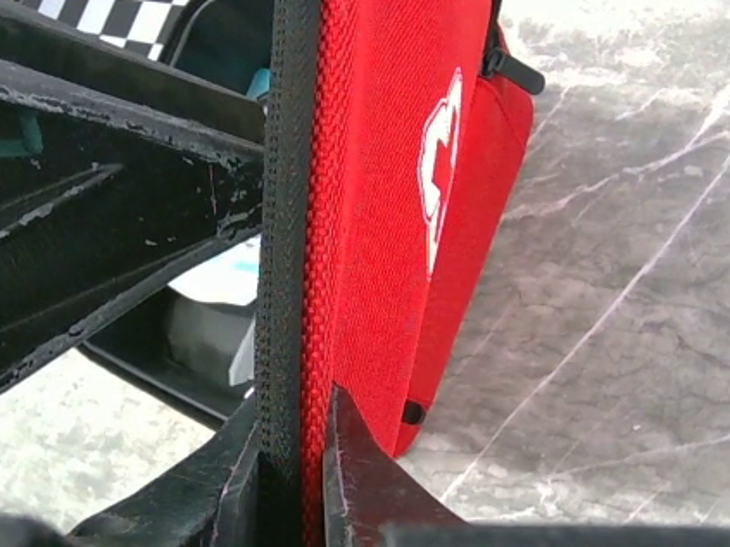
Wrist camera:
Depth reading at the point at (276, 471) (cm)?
I'd estimate 10.7 cm.
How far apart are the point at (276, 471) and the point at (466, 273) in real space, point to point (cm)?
They're about 27.9 cm apart.
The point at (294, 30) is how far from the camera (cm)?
I'd say 10.9 cm.
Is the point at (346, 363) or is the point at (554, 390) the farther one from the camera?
The point at (554, 390) is deeper.
